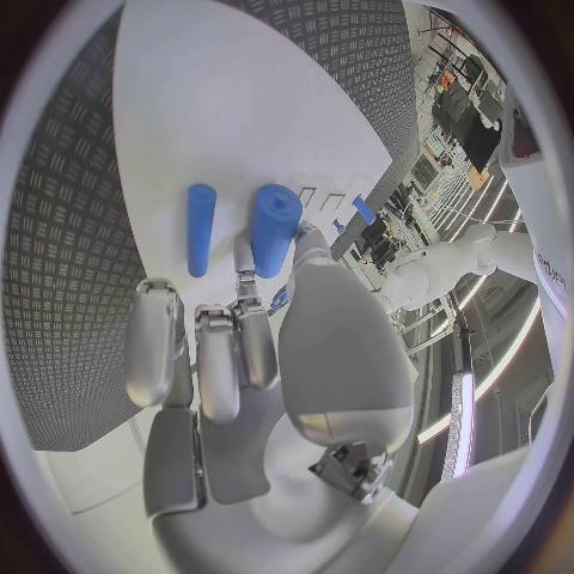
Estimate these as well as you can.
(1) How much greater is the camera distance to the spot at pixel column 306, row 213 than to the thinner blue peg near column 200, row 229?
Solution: Approx. 73 millimeters
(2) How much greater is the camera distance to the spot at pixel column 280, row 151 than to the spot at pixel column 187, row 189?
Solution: Approx. 22 millimeters
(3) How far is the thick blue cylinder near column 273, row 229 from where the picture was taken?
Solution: Approx. 103 millimeters
